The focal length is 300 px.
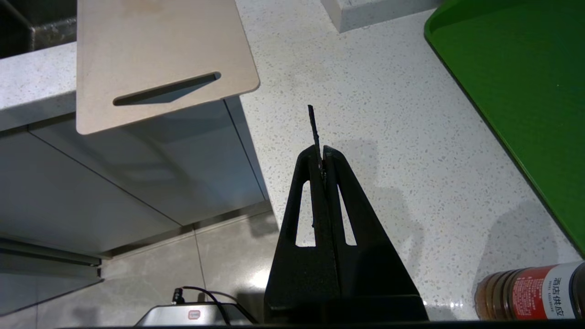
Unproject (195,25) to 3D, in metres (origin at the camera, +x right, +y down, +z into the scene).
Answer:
(-0.151, -0.222, 0.457)

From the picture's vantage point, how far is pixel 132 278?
1118 millimetres

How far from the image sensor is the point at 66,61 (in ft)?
1.426

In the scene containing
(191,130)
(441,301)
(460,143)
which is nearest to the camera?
(441,301)

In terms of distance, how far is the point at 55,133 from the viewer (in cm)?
47.3

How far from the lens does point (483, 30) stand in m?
0.444

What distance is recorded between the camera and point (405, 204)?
0.332 metres

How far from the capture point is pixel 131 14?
1.541 feet

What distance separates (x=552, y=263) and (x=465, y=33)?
33.7 centimetres

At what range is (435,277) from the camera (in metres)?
0.300

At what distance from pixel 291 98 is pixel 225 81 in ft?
0.319

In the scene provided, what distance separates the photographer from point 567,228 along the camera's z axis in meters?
0.306

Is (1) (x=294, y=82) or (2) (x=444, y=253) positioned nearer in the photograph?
(2) (x=444, y=253)

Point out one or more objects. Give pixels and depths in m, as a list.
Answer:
- red label (529, 292): 0.225 m

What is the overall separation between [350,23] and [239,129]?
297mm

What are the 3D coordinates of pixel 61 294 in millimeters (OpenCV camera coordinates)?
(-868, 480, 1097)

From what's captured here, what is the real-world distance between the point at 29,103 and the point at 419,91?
0.539 meters

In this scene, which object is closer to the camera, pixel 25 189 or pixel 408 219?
pixel 408 219
